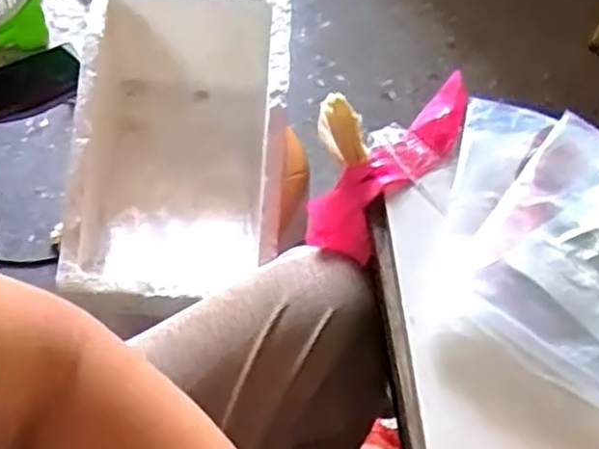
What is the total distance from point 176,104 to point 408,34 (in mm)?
679

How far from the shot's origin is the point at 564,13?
173.2cm

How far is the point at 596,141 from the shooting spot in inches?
20.65

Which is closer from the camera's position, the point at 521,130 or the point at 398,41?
the point at 521,130

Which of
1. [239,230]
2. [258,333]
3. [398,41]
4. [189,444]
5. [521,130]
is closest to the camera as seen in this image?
[189,444]

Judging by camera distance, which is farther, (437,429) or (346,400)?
(346,400)

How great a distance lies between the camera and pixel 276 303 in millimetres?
471

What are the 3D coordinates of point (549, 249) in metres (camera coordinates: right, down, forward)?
(0.156, 0.016, 0.464)

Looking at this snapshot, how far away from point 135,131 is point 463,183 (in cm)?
44.8

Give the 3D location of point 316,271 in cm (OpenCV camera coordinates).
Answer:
(1.1, 3.3, 48.9)

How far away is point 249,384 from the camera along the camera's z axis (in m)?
0.462

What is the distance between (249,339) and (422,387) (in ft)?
0.370

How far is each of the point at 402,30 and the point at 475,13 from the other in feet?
1.627

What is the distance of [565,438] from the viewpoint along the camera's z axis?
1.511 ft

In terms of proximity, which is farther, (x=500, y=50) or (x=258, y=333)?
(x=500, y=50)

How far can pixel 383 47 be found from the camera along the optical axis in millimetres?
1370

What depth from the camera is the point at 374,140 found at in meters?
0.542

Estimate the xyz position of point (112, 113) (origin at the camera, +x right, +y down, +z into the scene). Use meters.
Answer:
(-0.228, -0.136, 0.799)

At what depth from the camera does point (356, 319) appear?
1.571ft

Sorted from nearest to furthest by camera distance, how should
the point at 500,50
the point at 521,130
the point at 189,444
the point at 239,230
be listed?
the point at 189,444 → the point at 521,130 → the point at 239,230 → the point at 500,50

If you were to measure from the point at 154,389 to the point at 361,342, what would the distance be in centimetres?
21.7

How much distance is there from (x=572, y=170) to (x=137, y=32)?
0.494 metres

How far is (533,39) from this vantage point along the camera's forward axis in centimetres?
178.5
